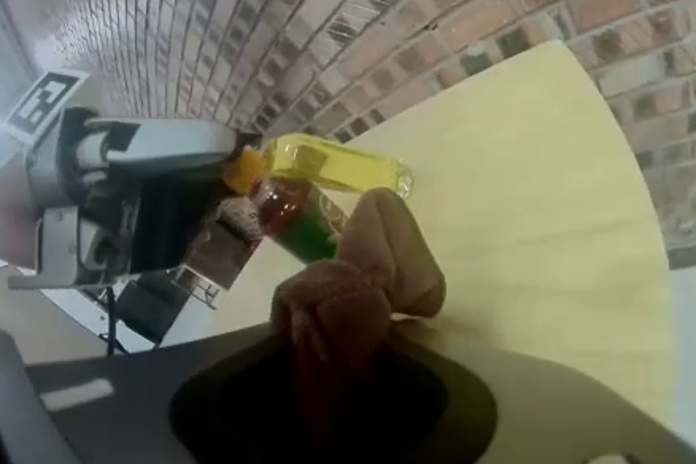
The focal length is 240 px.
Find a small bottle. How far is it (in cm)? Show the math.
Pixel: (297, 215)
Edge pixels: (278, 241), (317, 189)
Span in pixels = √((317 − 278)² + (241 − 189)²) = 65 px
True span ≈ 4.7 cm
Depth = focal length × true span ÷ span in pixels = 240 × 4.7 ÷ 65 = 17.4 cm
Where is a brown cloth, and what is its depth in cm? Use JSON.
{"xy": [336, 309], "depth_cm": 8.2}
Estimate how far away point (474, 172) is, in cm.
20.9
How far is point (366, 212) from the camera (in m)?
0.105
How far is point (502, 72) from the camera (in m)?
0.284
